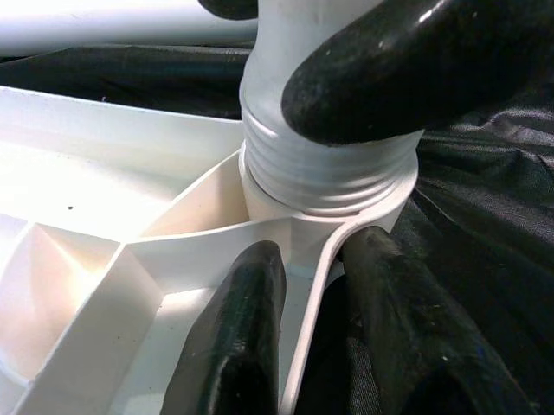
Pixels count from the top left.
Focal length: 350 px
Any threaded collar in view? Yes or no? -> Yes
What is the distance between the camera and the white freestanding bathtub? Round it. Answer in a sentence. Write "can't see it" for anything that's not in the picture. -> can't see it
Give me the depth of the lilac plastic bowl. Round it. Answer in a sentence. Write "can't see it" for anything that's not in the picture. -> can't see it
